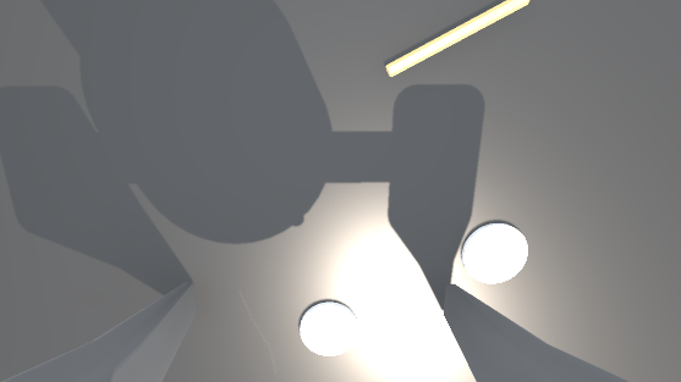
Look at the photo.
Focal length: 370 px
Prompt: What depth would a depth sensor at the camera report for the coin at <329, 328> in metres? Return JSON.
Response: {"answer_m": 0.128}

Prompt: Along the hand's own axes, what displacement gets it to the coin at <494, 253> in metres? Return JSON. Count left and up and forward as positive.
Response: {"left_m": -0.057, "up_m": 0.017, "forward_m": 0.000}

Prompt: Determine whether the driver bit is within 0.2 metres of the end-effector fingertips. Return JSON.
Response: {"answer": true}

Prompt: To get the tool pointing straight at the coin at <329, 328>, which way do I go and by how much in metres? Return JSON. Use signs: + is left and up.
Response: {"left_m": -0.003, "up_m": -0.011}

